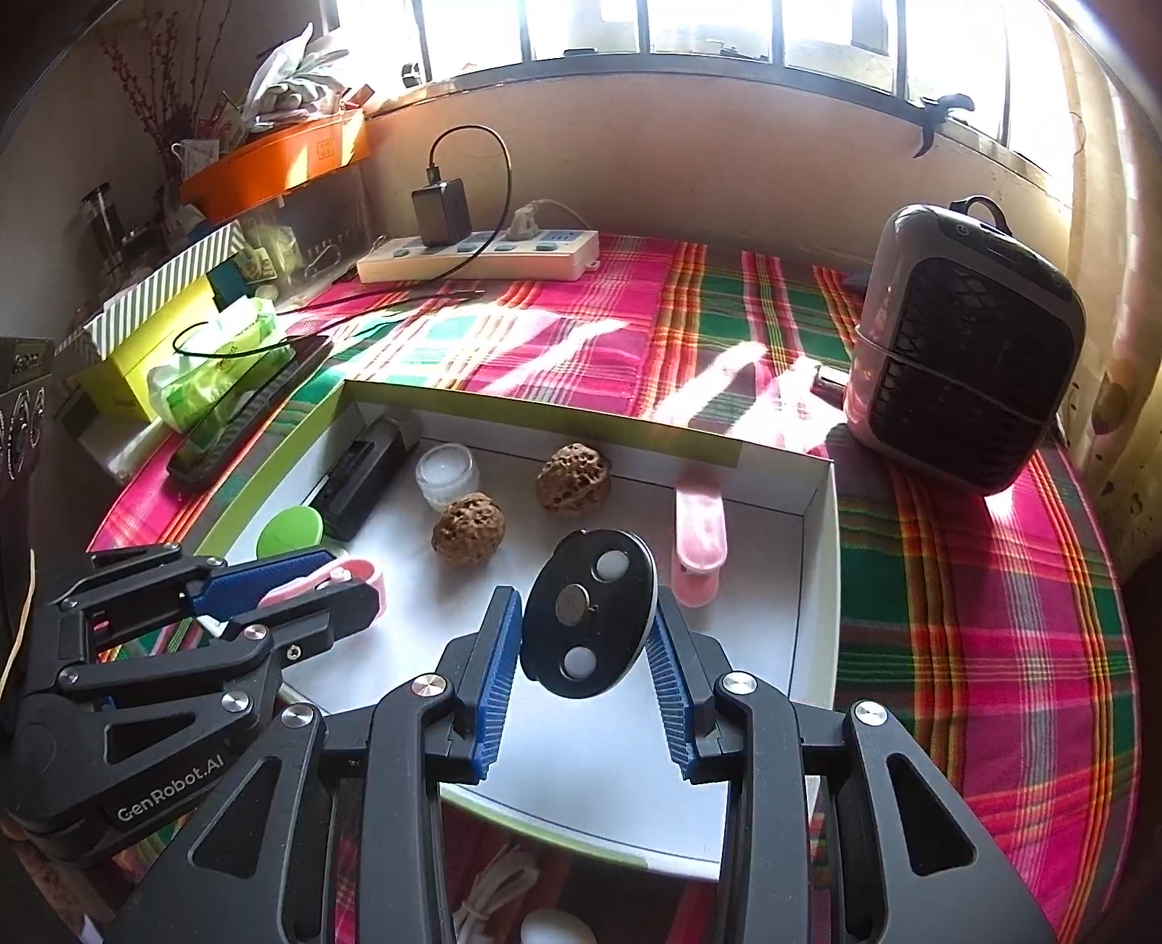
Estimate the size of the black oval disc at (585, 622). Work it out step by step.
Physical span ≈ 4.6 cm
Endpoints: (558, 695), (620, 531)
Span in pixels = √((620 - 558)² + (695 - 531)²) = 175 px
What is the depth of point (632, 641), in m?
0.10
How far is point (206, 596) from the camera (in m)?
0.11
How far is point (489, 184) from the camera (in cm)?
45.2
